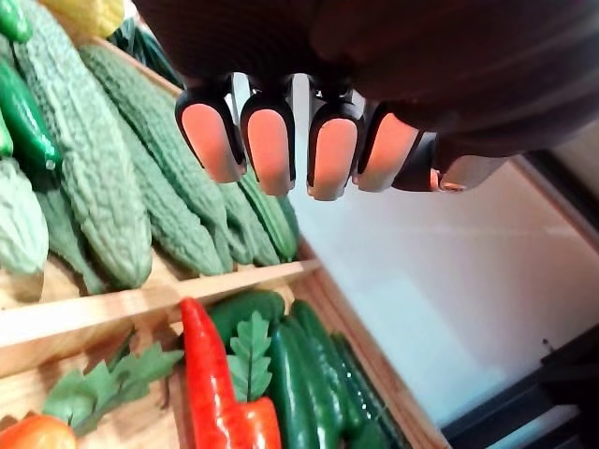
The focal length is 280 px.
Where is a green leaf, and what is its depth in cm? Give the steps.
Pixel: (248, 365)
Opposite edges: (248, 320), (250, 400)
Size in pixels = √((250 - 248)² + (400 - 320)²) = 80 px
True size ≈ 5.9 cm
Depth = focal length · true size / size in pixels = 280 · 5.9 / 80 = 20.6 cm
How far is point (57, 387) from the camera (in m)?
0.13
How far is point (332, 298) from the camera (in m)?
0.46
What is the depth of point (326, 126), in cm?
8.1
